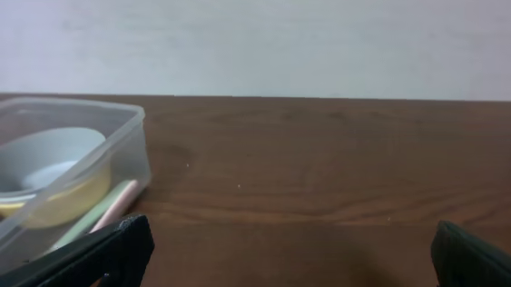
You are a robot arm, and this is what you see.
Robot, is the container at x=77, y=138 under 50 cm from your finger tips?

Yes

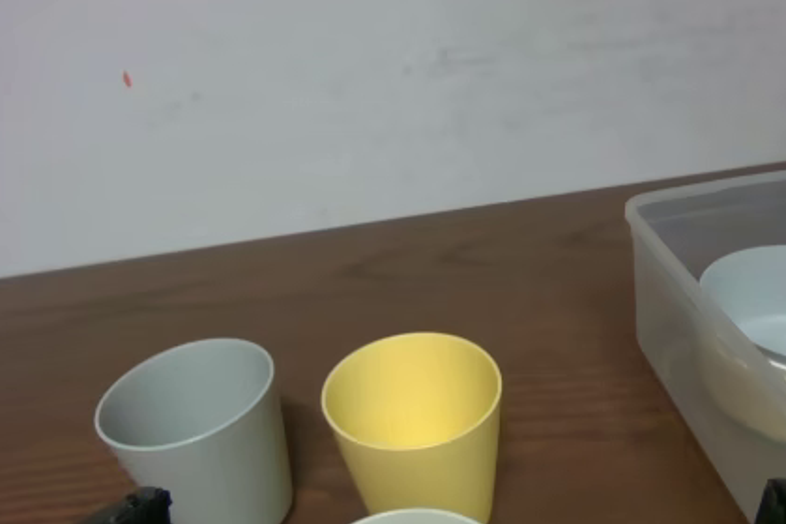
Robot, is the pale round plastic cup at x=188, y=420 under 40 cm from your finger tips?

Yes

